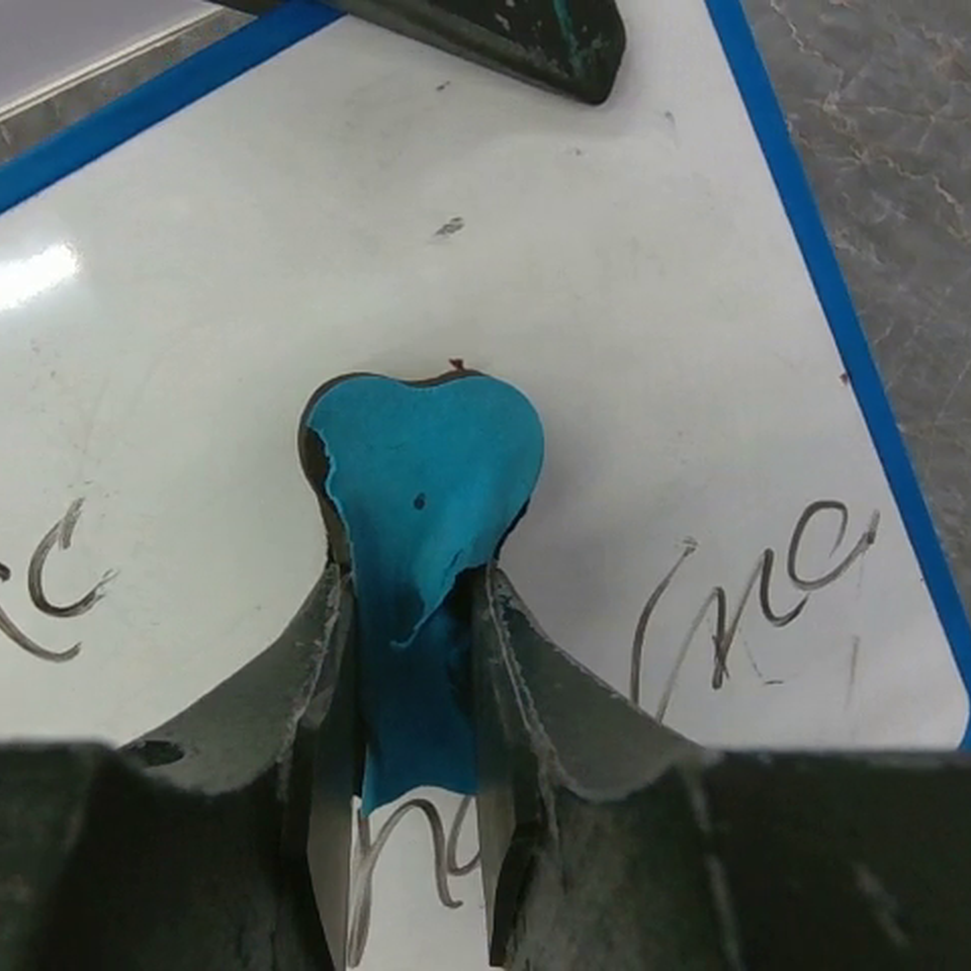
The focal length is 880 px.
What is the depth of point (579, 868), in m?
0.056
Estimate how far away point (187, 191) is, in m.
0.139
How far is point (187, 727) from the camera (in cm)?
8.2
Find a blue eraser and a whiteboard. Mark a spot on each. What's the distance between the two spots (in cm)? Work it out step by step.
Blue eraser: at (433, 446), depth ≈ 13.3 cm
Whiteboard: at (338, 207), depth ≈ 14.1 cm
Gap in the image plane ≈ 4.2 cm
Depth gap = 14.1 − 13.3 = 0.8 cm
Distance = √(gap in the image plane² + depth gap²) = √(4.2² + 0.8²) = 4.3 cm
